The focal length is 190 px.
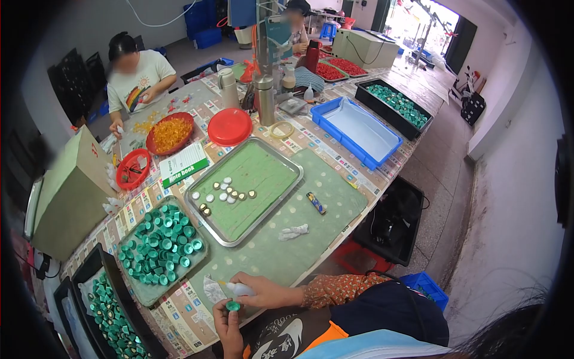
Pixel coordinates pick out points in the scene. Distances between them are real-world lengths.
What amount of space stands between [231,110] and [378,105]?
741 millimetres

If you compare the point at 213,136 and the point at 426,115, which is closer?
the point at 213,136

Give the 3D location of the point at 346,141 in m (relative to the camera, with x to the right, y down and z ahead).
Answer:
(0.222, -0.147, 0.683)

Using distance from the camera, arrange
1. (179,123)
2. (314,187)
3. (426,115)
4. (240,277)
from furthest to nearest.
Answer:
(426,115) → (179,123) → (314,187) → (240,277)

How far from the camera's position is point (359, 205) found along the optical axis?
0.57m

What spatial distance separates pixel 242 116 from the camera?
70.4 centimetres

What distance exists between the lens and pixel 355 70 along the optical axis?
1.18 m

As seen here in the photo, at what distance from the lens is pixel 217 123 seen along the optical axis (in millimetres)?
680

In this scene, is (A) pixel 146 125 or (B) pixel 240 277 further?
(A) pixel 146 125

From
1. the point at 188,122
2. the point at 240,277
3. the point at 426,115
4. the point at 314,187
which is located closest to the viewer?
the point at 240,277

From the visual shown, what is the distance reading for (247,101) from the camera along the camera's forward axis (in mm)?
741

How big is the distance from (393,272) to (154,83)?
2189 mm

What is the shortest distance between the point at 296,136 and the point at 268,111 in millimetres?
151

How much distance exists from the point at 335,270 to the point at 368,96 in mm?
1107

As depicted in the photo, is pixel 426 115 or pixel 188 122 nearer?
pixel 188 122

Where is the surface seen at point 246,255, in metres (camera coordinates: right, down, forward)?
(-0.119, 0.209, 0.474)

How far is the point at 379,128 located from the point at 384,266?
27.36 inches

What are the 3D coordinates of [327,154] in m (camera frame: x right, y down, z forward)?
(0.145, -0.097, 0.681)

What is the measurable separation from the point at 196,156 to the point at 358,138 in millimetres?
682

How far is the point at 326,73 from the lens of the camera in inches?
41.85

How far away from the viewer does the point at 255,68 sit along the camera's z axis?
0.61m

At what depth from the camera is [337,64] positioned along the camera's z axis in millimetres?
1219

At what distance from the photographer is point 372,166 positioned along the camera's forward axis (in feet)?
2.09
